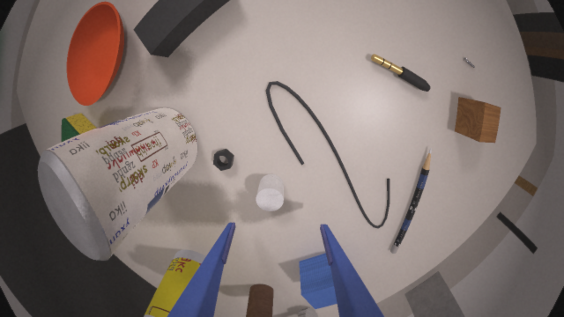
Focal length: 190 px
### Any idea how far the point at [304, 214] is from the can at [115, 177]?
Approximately 0.164 meters.

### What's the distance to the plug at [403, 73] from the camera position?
Approximately 0.126 meters.

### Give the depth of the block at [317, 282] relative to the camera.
Approximately 0.175 meters.

